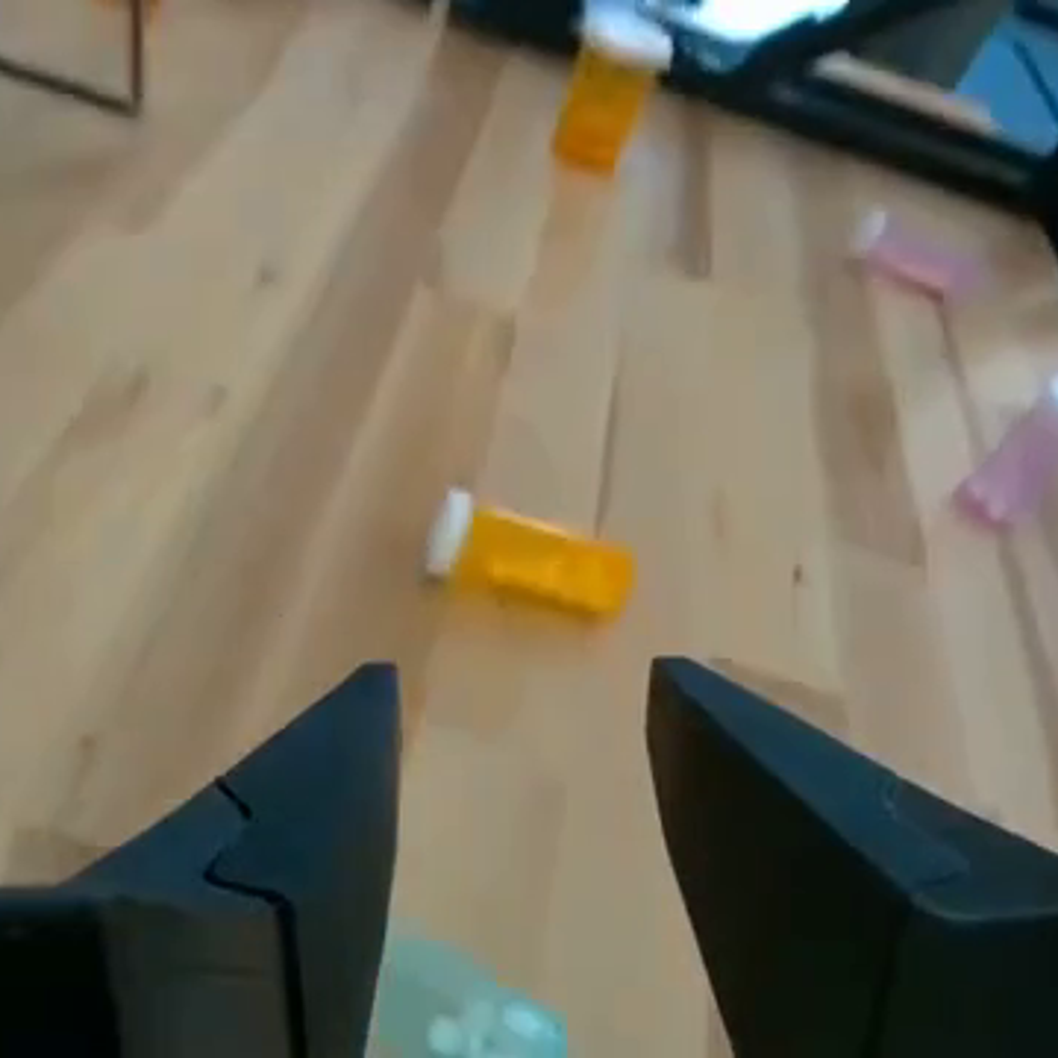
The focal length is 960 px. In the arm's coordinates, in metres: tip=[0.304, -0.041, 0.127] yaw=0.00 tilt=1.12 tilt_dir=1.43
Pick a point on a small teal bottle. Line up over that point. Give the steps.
Small teal bottle: at (448, 1015)
Going straight down, the gripper lands at: (310, 1037)
Offset right in the picture: about 0.029 m
Offset up in the picture: about 0.005 m
Picture right, in the arm's axes = (cos(yaw), sin(yaw)) = (cos(0.00), sin(0.00)) = (1.000, 0.000)
Picture up, in the arm's axes = (-sin(yaw), cos(yaw)) = (0.000, 1.000)
Move = offset right * picture right + offset up * picture up = 0.029 * (1.000, 0.000) + 0.005 * (0.000, 1.000) = (0.029, 0.005) m
Target = tip + move = (0.304, -0.041) + (0.029, 0.005) = (0.333, -0.036) m
Length of the move = sqrt(0.029^2 + 0.005^2) = 0.029 m
Lined up already (within 0.02 m)? 0.029 >= 0.02, so no
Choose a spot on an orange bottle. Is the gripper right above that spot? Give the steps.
Orange bottle: at (506, 553)
Going straight down, the gripper lands at: (310, 1037)
Offset right in the picture: about 0.044 m
Offset up in the picture: about 0.135 m
Picture right, in the arm's axes = (cos(yaw), sin(yaw)) = (cos(0.00), sin(0.00)) = (1.000, 0.000)
Picture up, in the arm's axes = (-sin(yaw), cos(yaw)) = (0.000, 1.000)
Move = offset right * picture right + offset up * picture up = 0.044 * (1.000, 0.000) + 0.135 * (0.000, 1.000) = (0.044, 0.135) m
Target = tip + move = (0.304, -0.041) + (0.044, 0.135) = (0.348, 0.094) m
Length of the move = sqrt(0.044^2 + 0.135^2) = 0.142 m
Lined up (within 0.02 m)? 0.142 >= 0.02, so no
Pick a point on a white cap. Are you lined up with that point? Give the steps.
White cap: at (456, 512)
Going straight down, the gripper lands at: (310, 1037)
Offset right in the picture: about 0.027 m
Offset up in the picture: about 0.144 m
Picture right, in the arm's axes = (cos(yaw), sin(yaw)) = (cos(0.00), sin(0.00)) = (1.000, 0.000)
Picture up, in the arm's axes = (-sin(yaw), cos(yaw)) = (0.000, 1.000)
Move = offset right * picture right + offset up * picture up = 0.027 * (1.000, 0.000) + 0.144 * (0.000, 1.000) = (0.027, 0.144) m
Target = tip + move = (0.304, -0.041) + (0.027, 0.144) = (0.331, 0.103) m
Length of the move = sqrt(0.027^2 + 0.144^2) = 0.147 m
Lined up (within 0.02 m)? 0.147 >= 0.02, so no
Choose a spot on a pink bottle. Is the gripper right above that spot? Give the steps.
Pink bottle: at (1050, 436)
Going straight down, the gripper lands at: (310, 1037)
Offset right in the picture: about 0.254 m
Offset up in the picture: about 0.213 m
Picture right, in the arm's axes = (cos(yaw), sin(yaw)) = (cos(0.00), sin(0.00)) = (1.000, 0.000)
Picture up, in the arm's axes = (-sin(yaw), cos(yaw)) = (0.000, 1.000)
Move = offset right * picture right + offset up * picture up = 0.254 * (1.000, 0.000) + 0.213 * (0.000, 1.000) = (0.254, 0.213) m
Target = tip + move = (0.304, -0.041) + (0.254, 0.213) = (0.558, 0.172) m
Length of the move = sqrt(0.254^2 + 0.213^2) = 0.331 m
Lined up (within 0.02 m)? 0.331 >= 0.02, so no
